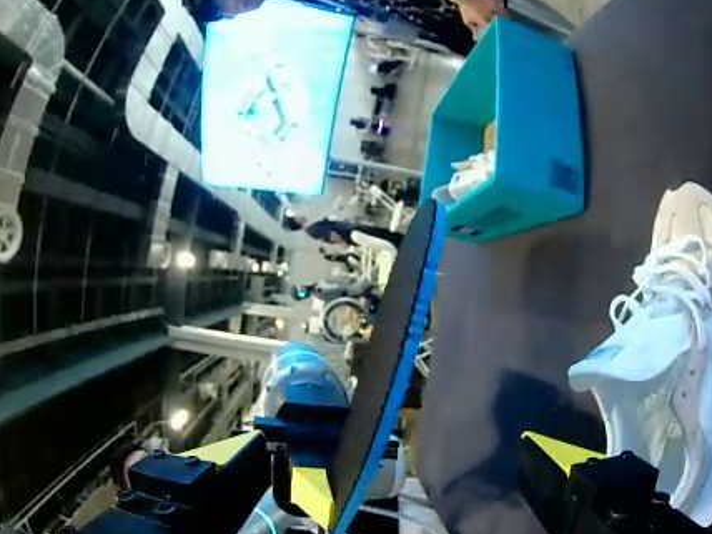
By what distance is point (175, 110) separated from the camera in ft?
16.05

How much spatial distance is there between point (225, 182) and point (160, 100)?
4.35m

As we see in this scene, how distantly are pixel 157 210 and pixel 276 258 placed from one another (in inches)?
109.28

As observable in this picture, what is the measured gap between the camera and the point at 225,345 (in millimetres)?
5835

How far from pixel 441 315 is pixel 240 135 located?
1.26 m

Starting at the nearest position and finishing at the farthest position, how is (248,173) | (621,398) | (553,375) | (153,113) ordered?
(621,398)
(553,375)
(248,173)
(153,113)

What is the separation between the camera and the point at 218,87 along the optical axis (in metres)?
1.38

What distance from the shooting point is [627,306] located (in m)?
0.19

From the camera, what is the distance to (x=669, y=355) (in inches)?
4.99

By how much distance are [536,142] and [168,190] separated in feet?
20.27

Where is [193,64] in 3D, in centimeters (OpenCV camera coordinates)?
(-287.1, -357.7, 488.0)

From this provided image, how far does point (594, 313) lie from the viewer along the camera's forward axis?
1.124 feet

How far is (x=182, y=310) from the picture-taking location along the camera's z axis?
6138 mm

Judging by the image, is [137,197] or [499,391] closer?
[499,391]

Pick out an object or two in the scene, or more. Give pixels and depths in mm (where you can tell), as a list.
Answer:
- shoe (684, 348): 128 mm
- insole (383, 376)

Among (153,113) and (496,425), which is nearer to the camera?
(496,425)

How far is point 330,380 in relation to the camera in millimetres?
343

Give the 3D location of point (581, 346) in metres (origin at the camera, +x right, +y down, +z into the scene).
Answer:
(0.274, 0.092, 0.356)
